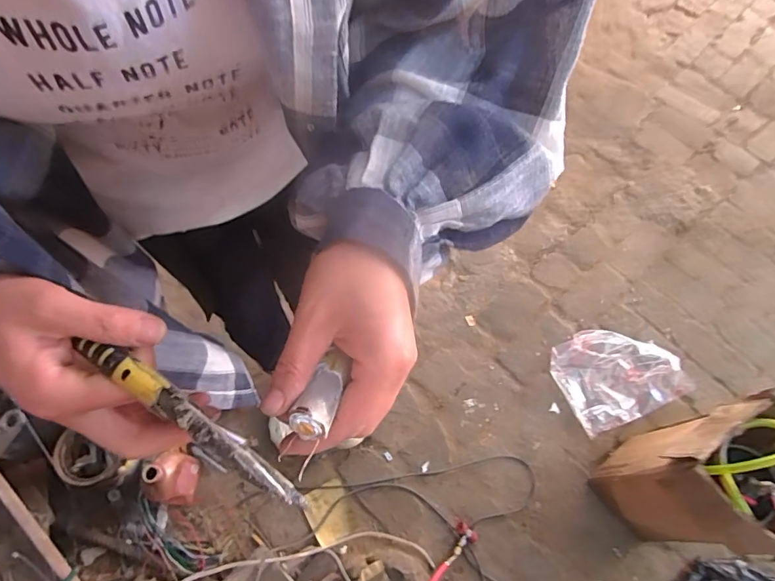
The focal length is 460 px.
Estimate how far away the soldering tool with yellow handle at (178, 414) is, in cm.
22.5
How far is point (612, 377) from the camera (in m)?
1.22
